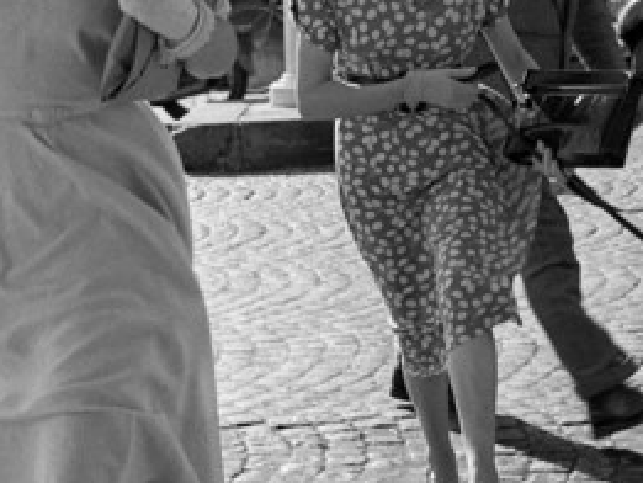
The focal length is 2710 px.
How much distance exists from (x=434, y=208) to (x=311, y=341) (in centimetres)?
246

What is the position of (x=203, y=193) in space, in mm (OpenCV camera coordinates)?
(-544, -221, 12543)

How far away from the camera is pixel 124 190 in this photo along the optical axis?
4.03m

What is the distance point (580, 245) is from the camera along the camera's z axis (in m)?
10.1

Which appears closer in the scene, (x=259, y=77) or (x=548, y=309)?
(x=548, y=309)

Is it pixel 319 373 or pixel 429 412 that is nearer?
pixel 429 412

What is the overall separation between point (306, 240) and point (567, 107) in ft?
16.6

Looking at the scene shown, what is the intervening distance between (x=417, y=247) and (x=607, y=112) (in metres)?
0.56

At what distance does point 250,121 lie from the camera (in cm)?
1366

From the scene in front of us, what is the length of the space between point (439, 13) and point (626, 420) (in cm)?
127

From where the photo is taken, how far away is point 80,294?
3.95 meters

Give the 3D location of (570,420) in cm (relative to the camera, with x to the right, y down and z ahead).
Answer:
(64, 46, 694)

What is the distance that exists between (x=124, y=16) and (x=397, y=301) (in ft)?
6.42

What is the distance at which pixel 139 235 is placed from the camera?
158 inches

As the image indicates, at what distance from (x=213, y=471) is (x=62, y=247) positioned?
1.36 feet

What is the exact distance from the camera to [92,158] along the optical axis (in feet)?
13.2

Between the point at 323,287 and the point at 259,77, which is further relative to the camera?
the point at 259,77

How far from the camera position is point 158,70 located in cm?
398

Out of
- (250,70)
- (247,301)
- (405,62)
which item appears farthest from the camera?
(250,70)

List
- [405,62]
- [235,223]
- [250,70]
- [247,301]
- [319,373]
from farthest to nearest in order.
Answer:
[250,70] → [235,223] → [247,301] → [319,373] → [405,62]

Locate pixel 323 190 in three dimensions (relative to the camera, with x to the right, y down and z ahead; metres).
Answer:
(0.01, -0.23, 12.39)

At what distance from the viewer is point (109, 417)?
12.7ft

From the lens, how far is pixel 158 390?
3970 millimetres
